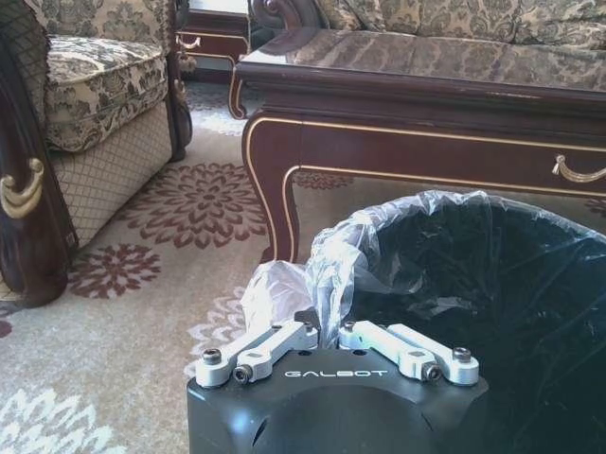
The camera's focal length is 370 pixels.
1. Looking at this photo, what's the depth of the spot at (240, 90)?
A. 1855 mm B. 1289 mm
A.
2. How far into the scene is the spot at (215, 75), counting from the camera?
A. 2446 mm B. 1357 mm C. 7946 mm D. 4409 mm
A.
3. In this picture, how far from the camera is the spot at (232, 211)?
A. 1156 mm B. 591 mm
A.
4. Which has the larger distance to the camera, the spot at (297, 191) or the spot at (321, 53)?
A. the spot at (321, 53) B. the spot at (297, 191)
B.
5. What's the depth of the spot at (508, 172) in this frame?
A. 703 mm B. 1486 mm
A.
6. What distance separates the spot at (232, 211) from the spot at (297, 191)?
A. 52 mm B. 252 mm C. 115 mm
B.
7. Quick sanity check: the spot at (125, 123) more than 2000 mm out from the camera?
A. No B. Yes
A.
